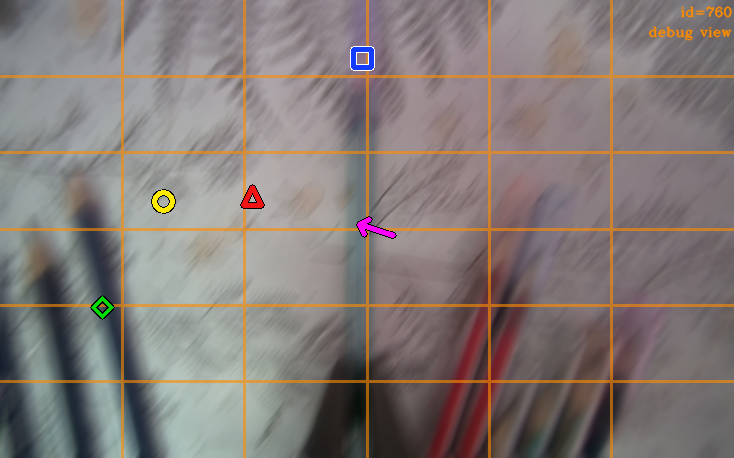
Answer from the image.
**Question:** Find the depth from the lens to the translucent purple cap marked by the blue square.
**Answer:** The translucent purple cap marked by the blue square sits about 9.9 cm away.

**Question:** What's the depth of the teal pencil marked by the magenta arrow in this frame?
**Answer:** Approximately 9.7 cm.

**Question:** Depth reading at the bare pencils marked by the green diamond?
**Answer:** Close to 9.3 cm.

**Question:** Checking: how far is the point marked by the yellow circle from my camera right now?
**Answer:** It's 9.9 cm away.

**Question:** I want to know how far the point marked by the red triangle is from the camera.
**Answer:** The depth is 10.0 cm.

